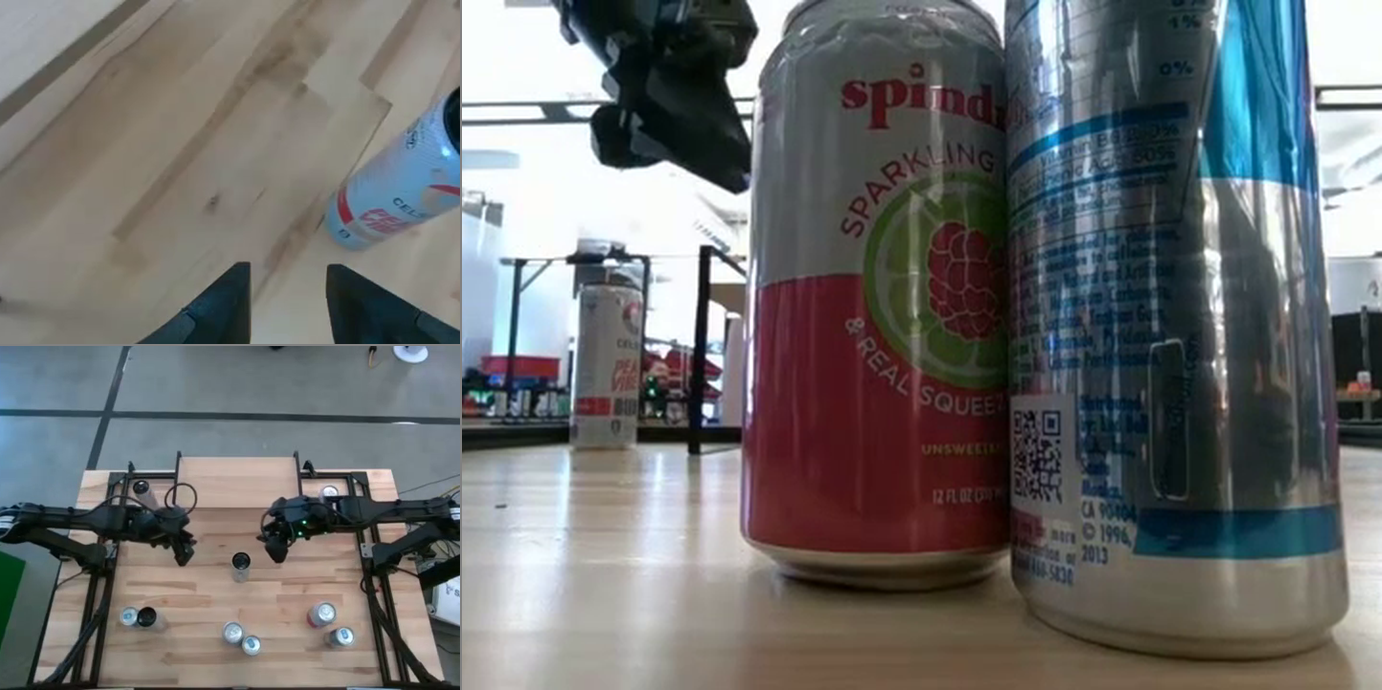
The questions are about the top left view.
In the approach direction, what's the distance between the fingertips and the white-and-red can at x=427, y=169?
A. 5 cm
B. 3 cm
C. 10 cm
C.
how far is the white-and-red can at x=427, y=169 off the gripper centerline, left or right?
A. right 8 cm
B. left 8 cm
A.
